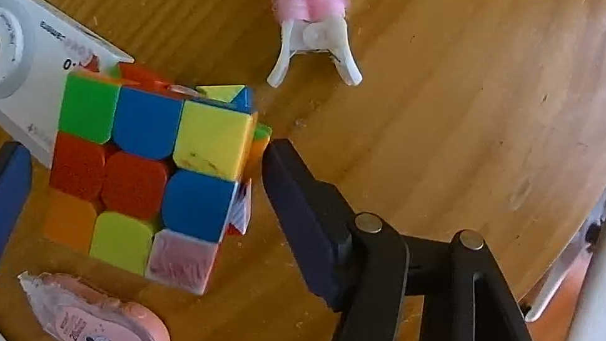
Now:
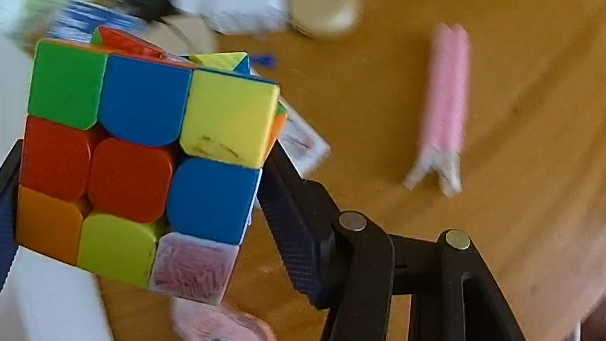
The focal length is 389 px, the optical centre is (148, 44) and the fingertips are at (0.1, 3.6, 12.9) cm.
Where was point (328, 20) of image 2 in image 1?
out of view
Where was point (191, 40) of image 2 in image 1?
out of view
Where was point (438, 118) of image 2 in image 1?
out of view
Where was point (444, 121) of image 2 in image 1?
out of view
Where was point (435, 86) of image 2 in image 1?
out of view
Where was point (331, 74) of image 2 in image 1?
out of view
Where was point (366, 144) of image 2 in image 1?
[189, 32]
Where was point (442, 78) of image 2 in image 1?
out of view
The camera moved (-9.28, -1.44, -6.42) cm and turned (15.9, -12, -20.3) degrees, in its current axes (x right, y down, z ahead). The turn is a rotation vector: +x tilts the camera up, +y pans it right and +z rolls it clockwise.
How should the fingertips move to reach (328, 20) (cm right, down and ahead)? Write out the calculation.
Same point in image 1: out of view, so can't triangulate
Estimated depth ≈ 24.3 cm
Right of the camera ≈ 12.1 cm
Down from the camera ≈ -1.6 cm
Offset = (right, down, depth) − fingertips = (12.1, -1.6, 24.3) − (0.1, 3.6, 12.9) = (12.0, -5.2, 11.4) cm
Would the fingertips close on that exact spot? no
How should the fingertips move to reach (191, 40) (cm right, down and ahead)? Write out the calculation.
Same point in image 1: out of view, so can't triangulate
Estimated depth ≈ 27.3 cm
Right of the camera = (x − centre x) × depth ÷ focal length = (191 − 148) × 27.3 ÷ 389 = 3.0 cm
Down from the camera = (y − centre y) × depth ÷ focal length = (40 − 44) × 27.3 ÷ 389 = -0.3 cm
Offset = (right, down, depth) − fingertips = (3.0, -0.3, 27.3) − (0.1, 3.6, 12.9) = (2.9, -3.9, 14.4) cm
Would the fingertips close on that exact spot? no
